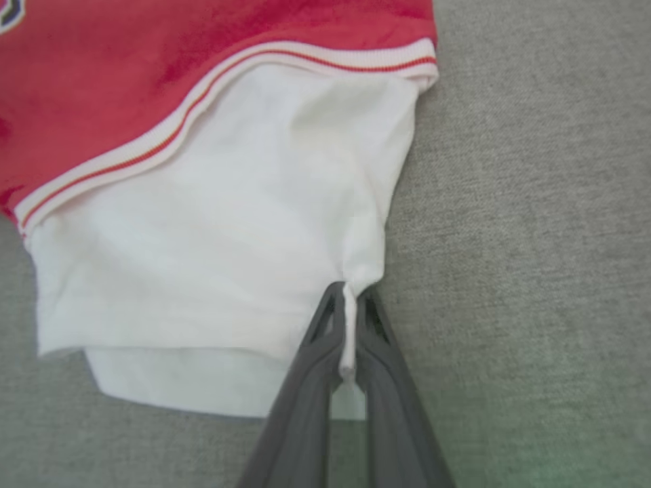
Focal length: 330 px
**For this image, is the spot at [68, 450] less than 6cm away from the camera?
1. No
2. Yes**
1

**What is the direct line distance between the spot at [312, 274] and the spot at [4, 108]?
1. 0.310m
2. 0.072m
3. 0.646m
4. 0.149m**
4

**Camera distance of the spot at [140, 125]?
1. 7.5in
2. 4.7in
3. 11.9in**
2

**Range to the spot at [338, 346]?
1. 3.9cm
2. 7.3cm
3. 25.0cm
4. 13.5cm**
2

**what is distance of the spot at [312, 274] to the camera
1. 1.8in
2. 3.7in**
2

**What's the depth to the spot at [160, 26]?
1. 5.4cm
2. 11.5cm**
2

